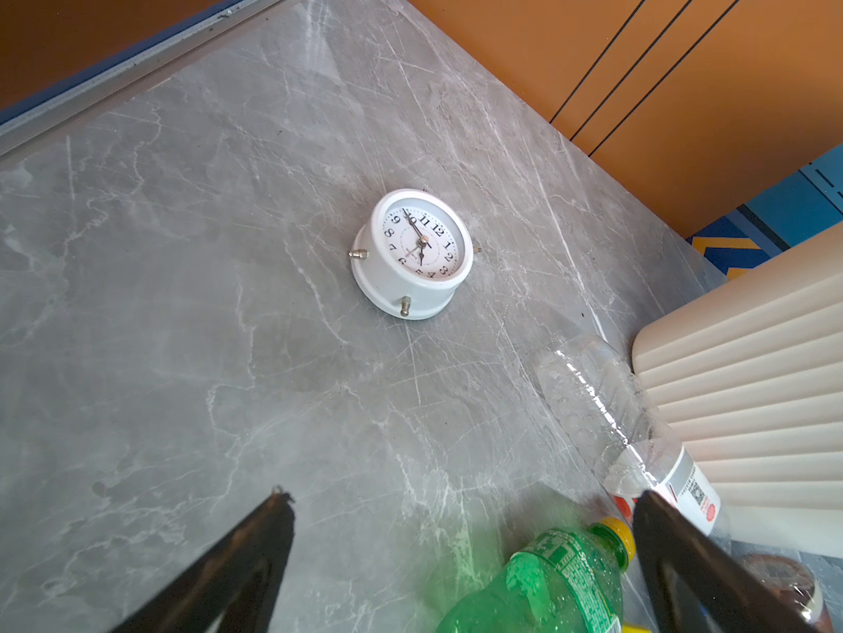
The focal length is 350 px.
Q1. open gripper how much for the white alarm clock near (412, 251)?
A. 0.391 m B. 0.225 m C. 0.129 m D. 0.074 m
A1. D. 0.074 m

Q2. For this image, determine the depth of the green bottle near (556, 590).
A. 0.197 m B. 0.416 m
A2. A. 0.197 m

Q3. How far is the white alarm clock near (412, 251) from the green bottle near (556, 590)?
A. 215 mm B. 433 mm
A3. A. 215 mm

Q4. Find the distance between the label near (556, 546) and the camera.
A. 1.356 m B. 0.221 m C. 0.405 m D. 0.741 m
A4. B. 0.221 m

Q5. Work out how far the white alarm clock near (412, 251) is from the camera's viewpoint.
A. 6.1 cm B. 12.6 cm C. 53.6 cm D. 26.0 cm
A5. D. 26.0 cm

